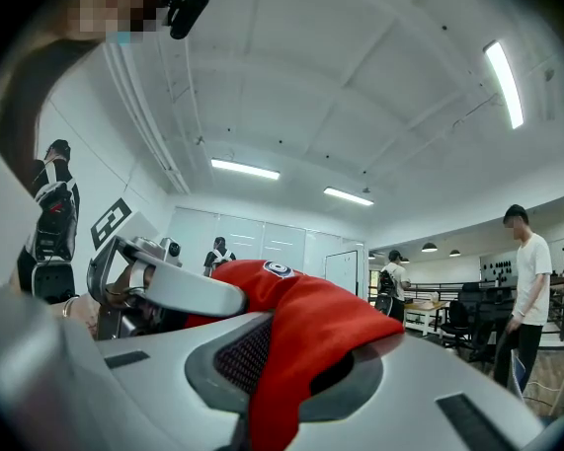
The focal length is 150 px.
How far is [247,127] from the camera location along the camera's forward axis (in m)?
2.712

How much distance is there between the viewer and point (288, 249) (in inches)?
149.19

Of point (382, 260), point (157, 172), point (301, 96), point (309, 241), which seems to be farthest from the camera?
point (382, 260)

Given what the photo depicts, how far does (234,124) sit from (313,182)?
234.2 centimetres

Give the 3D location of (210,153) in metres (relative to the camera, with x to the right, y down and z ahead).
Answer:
(-1.701, -1.744, 3.230)

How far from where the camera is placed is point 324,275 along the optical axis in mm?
3740

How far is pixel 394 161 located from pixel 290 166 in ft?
8.236

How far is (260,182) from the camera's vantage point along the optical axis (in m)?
3.968

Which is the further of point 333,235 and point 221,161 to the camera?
point 333,235

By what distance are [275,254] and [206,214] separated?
1949 mm

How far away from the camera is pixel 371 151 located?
2830 mm

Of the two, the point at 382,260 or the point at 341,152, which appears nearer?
the point at 341,152

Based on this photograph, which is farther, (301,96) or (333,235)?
(333,235)

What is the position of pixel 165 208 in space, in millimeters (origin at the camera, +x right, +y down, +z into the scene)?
(-2891, -451, 3175)

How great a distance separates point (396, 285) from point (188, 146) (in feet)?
15.475

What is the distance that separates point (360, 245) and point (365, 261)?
21.94 inches

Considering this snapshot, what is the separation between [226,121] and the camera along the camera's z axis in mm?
2583

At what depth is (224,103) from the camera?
2207mm

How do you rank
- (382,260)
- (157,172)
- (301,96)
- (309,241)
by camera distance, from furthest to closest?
(382,260), (309,241), (157,172), (301,96)

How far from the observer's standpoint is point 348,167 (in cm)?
341.1

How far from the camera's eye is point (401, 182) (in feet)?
11.030

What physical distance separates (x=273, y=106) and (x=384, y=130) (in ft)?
7.037

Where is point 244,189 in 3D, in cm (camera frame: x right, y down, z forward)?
(-98.8, -94.3, 383.7)
